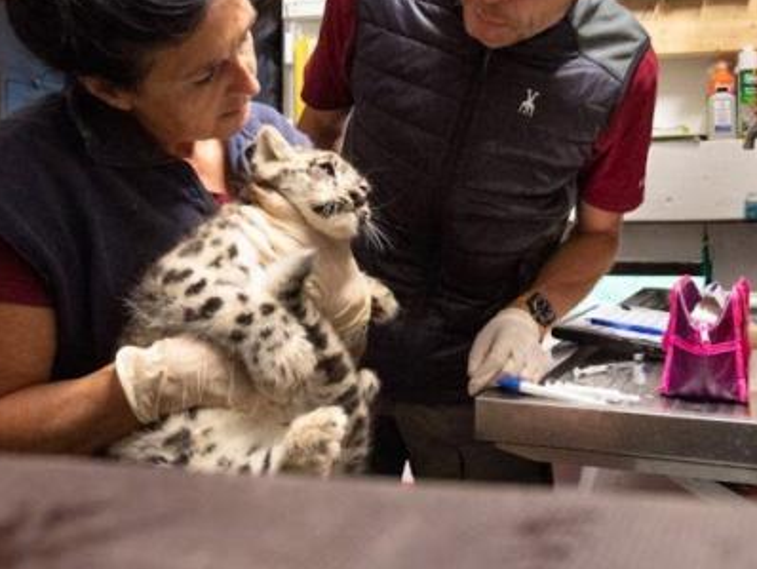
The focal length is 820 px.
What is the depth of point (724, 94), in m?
2.588
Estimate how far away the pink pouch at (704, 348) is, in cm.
106.2
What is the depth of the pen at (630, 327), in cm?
133.6
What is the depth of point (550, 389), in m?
1.066
